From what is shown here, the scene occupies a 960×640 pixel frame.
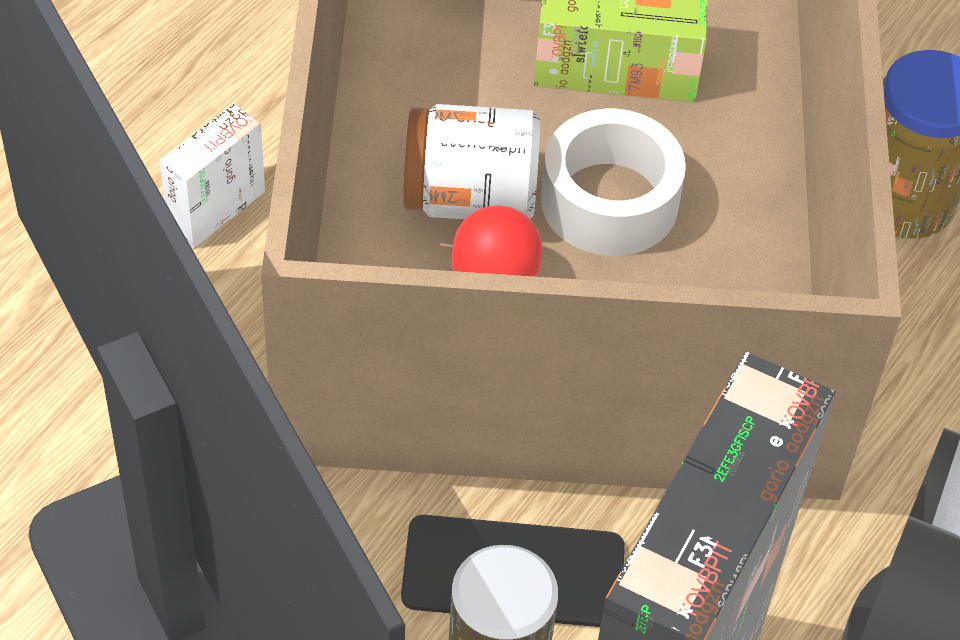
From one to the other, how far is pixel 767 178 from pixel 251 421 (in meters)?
0.74

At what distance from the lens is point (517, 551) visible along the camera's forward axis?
1349 mm

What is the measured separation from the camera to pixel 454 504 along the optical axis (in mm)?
1509

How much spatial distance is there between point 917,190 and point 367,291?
1.575 feet

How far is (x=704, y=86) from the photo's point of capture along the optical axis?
1745mm

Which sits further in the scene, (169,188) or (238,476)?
(169,188)

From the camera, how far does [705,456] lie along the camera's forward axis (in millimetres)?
1191

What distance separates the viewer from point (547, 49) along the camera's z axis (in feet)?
5.58

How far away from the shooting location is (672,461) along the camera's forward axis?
1.49 m

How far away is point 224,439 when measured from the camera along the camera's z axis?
3.707 feet

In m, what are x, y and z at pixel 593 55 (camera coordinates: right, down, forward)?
(0.089, -0.208, 1.702)

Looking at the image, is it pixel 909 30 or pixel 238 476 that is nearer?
pixel 238 476

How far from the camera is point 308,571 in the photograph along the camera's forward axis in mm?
1058

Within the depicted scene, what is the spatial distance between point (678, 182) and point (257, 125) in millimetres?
317

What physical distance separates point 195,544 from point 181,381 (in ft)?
0.65

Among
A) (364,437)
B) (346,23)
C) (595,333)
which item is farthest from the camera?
(346,23)

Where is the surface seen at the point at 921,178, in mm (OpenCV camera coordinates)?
(327, -105, 1600)
